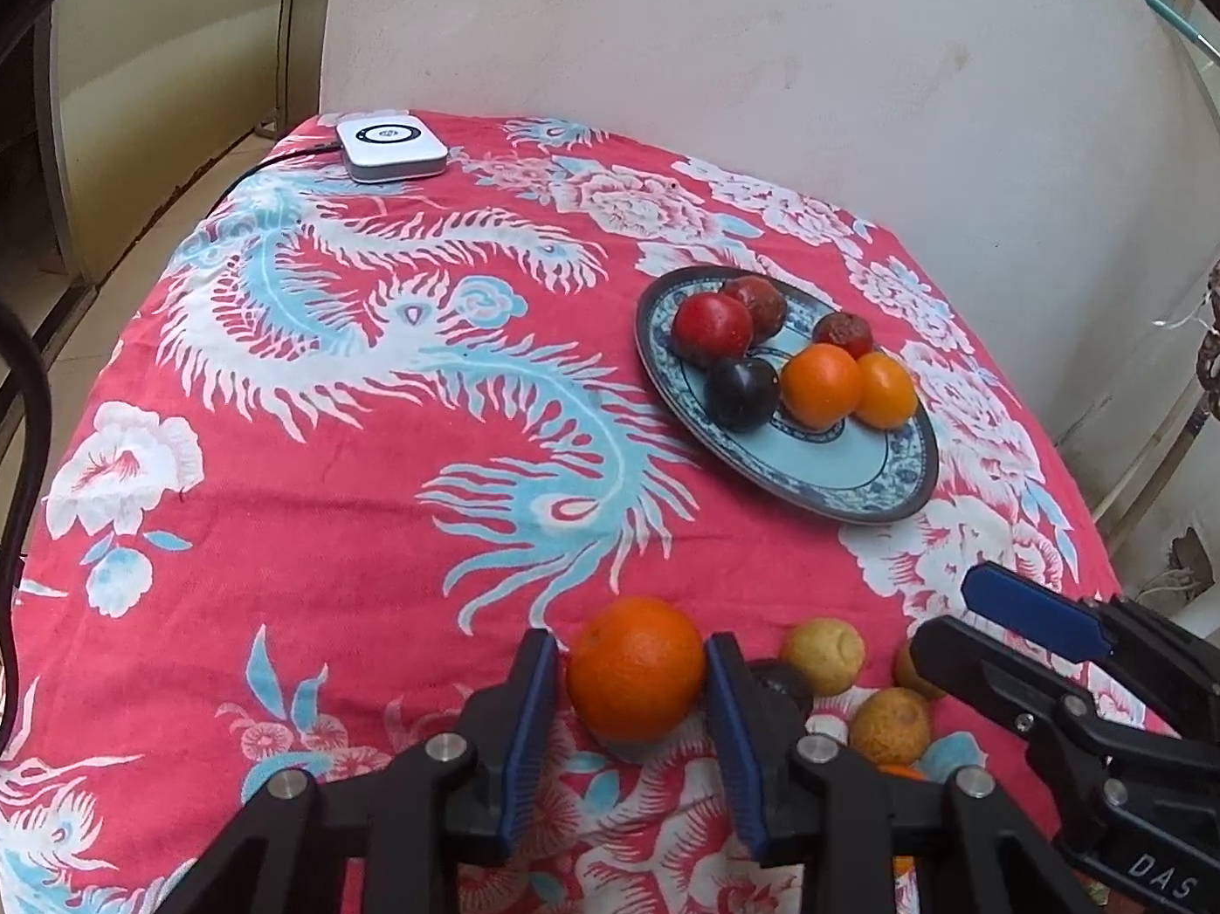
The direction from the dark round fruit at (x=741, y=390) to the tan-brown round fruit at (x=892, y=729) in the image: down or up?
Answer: Down
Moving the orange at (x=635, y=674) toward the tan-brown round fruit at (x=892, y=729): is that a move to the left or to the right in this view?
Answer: Right
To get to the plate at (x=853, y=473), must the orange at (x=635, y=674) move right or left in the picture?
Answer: Right
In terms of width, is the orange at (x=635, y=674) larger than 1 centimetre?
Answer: Yes
